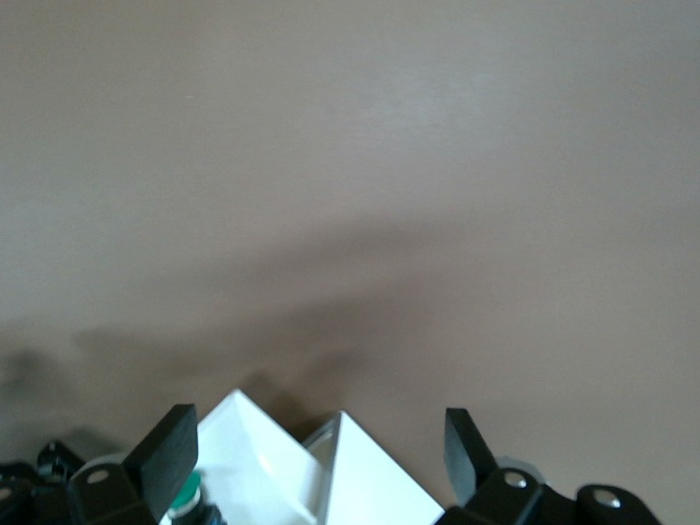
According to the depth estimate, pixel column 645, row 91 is 14 inches from the camera.
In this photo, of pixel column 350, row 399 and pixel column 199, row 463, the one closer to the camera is pixel column 199, row 463.
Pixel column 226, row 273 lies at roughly 16 inches from the camera.
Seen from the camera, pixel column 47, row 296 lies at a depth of 17 inches.
